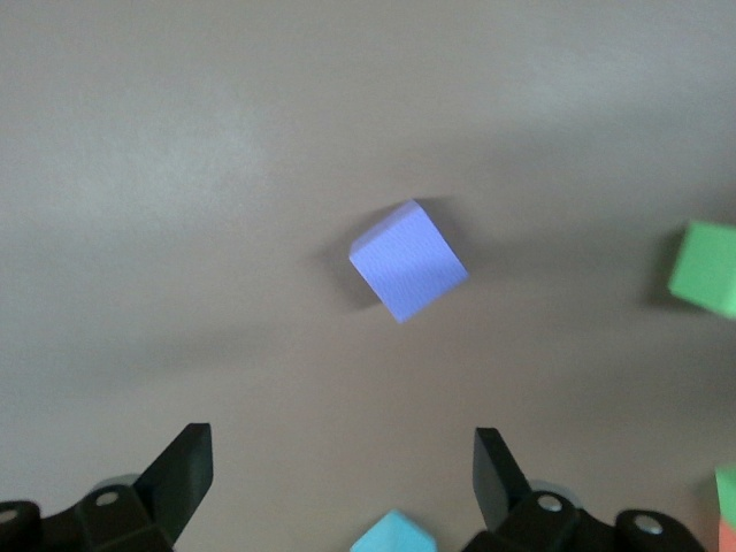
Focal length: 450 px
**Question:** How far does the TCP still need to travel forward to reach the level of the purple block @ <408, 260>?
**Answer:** 15 centimeters

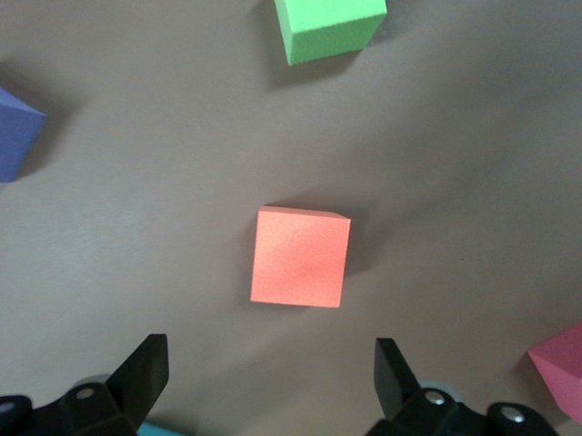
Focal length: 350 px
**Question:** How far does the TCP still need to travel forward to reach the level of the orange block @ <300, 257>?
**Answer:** 6 centimeters

